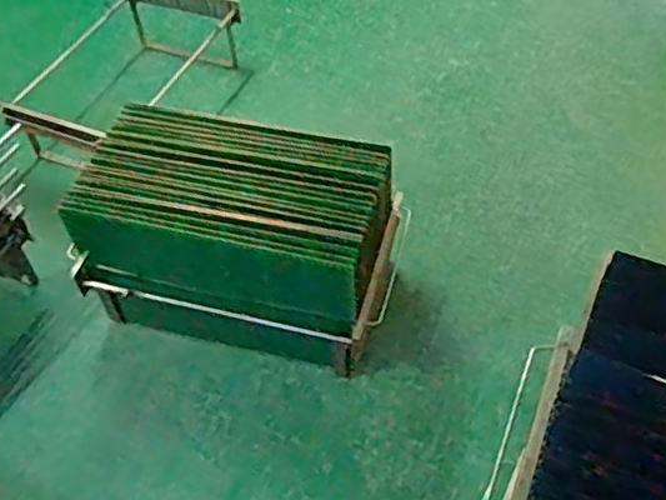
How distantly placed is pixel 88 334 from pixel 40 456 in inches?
12.56

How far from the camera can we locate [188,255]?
5.710 feet

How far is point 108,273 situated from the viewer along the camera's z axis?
1.772 metres

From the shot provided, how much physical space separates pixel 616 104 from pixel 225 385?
156.7 cm

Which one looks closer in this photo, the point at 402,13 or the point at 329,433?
the point at 329,433

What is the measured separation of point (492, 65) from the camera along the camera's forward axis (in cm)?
255.6

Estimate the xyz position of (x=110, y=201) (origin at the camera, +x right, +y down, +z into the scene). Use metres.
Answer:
(-0.481, -0.104, 1.608)

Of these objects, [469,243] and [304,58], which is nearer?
[469,243]

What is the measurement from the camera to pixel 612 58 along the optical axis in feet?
8.534

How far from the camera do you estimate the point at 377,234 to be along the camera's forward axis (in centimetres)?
162.3

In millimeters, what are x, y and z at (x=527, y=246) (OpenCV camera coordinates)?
(519, -8, 2008)

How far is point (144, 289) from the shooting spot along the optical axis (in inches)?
69.67

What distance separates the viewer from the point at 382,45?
260.3 cm

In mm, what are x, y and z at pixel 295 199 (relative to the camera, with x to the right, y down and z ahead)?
(-82, -111, 1636)

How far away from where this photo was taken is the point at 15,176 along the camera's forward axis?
1.792 meters

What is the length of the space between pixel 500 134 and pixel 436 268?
0.595 m

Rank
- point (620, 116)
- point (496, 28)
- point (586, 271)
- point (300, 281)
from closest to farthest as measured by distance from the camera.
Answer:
point (300, 281)
point (586, 271)
point (620, 116)
point (496, 28)

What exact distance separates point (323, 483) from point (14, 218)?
3.233 ft

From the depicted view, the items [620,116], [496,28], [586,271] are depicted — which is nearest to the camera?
[586,271]

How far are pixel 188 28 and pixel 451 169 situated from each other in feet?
3.418

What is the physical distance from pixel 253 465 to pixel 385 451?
11.68 inches

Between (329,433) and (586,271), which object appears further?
(586,271)

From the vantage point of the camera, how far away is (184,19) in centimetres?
253.0
